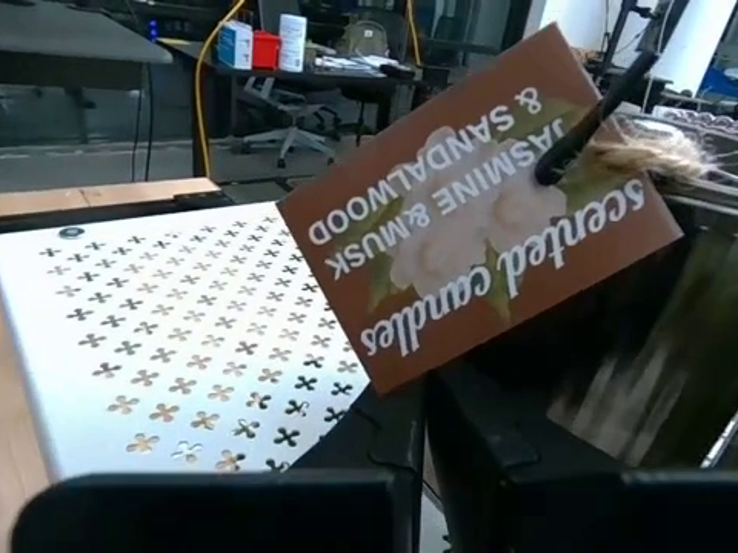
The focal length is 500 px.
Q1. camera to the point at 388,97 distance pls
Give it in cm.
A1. 367.5cm.

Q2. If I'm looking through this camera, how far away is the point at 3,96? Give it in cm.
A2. 301.5cm.

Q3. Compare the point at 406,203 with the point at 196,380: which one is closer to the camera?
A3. The point at 406,203.

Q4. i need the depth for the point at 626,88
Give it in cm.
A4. 8.1cm.

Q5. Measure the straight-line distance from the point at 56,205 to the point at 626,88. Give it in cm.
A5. 65.1cm.

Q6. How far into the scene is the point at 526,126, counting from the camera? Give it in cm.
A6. 8.5cm.

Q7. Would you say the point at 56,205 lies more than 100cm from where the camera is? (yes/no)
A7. No.

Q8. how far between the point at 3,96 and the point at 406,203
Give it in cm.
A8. 380.6cm.

